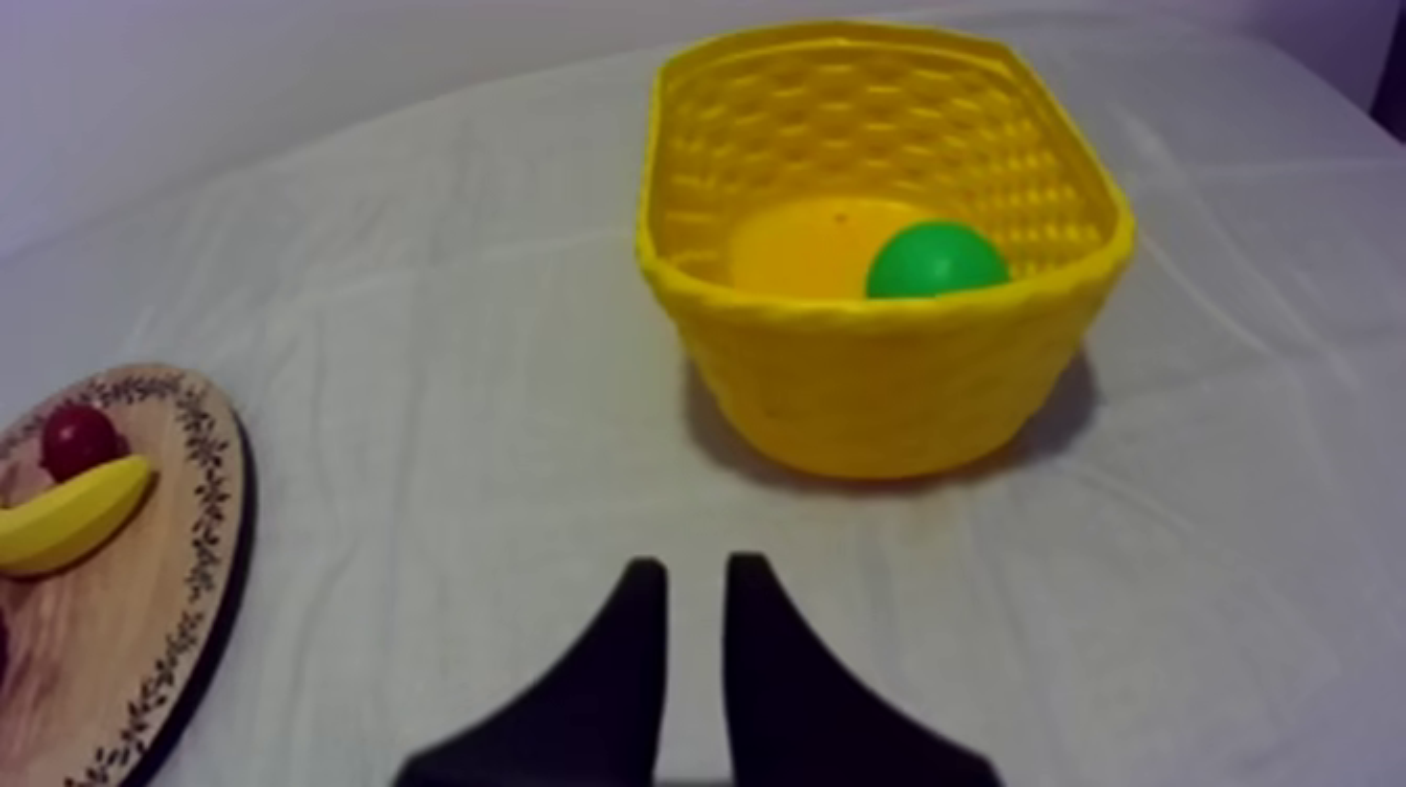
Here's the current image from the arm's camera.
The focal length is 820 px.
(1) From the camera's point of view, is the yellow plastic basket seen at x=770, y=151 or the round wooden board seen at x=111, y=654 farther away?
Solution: the yellow plastic basket
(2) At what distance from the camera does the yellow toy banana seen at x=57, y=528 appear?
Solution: about 290 mm
